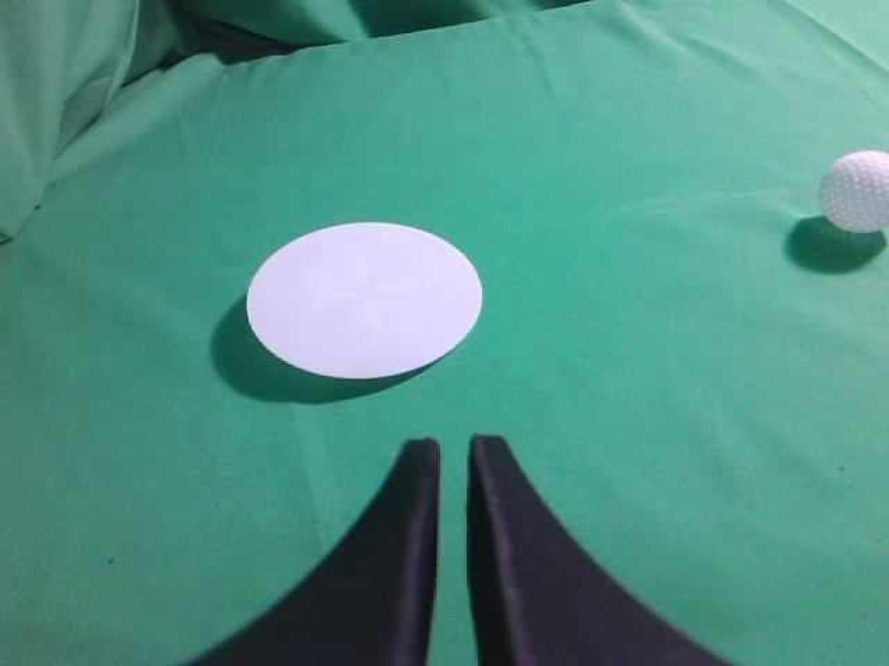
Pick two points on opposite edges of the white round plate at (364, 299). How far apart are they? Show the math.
Actual size ≈ 11.9 cm
Edge pixels: (246, 301), (482, 301)
Size in pixels = 482 - 246 = 236 px
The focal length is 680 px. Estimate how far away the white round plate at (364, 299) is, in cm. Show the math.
Distance from the camera = focal length × actual size / size in pixels = 680 × 11.9 / 236 = 34.3 cm
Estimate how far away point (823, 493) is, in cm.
24.2
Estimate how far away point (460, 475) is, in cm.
26.6
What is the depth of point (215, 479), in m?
0.280
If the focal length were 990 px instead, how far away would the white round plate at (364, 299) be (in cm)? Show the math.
Distance from the camera = focal length × actual size / size in pixels = 990 × 11.9 / 236 = 49.9 cm
